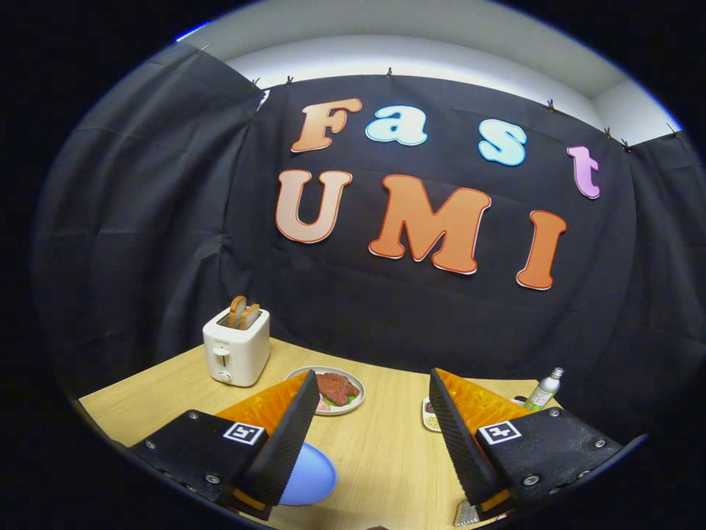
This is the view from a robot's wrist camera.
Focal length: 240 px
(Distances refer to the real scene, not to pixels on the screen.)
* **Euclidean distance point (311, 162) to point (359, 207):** 29.0 centimetres
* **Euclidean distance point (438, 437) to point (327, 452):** 23.1 centimetres
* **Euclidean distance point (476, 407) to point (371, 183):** 77.4 centimetres
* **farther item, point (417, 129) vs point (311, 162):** point (311, 162)
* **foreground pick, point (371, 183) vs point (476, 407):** point (476, 407)
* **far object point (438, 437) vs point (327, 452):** point (438, 437)
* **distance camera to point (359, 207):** 77.4 centimetres
